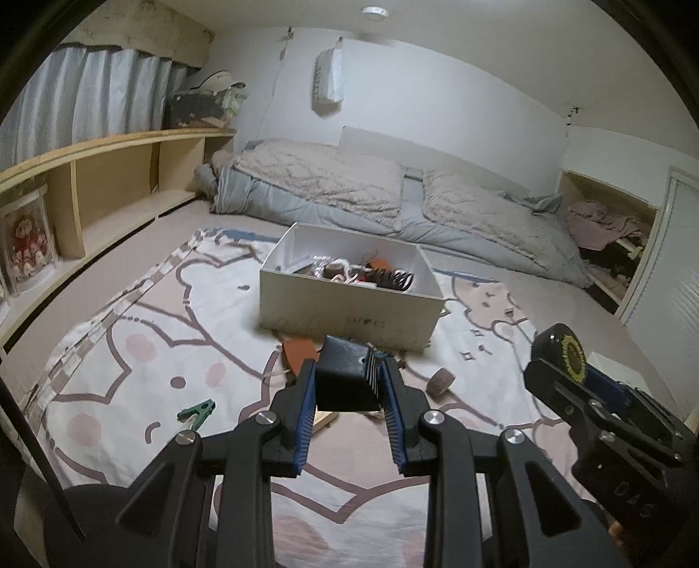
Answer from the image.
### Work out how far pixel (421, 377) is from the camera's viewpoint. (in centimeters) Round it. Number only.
41

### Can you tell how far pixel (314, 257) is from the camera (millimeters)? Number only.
644

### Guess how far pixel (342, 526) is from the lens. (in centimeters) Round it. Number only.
20

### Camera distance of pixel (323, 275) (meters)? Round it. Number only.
0.53

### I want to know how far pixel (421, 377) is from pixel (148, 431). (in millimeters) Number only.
397

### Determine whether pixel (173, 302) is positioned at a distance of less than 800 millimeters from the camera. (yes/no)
Yes

